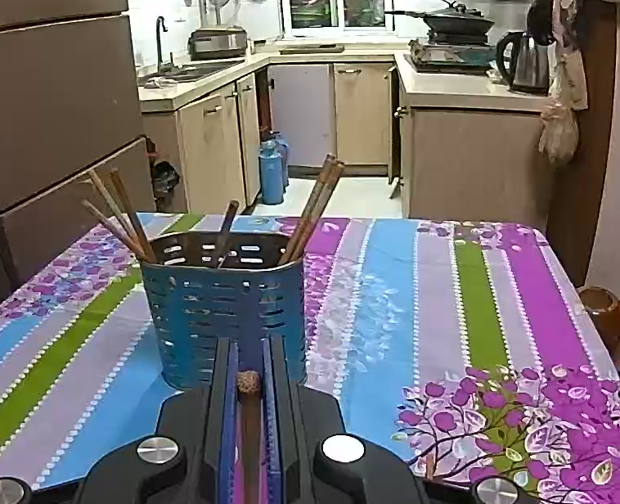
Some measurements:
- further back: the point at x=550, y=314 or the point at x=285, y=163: the point at x=285, y=163
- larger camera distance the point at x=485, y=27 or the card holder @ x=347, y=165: not visible
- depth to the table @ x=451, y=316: 58 cm
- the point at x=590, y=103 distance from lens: 125 cm
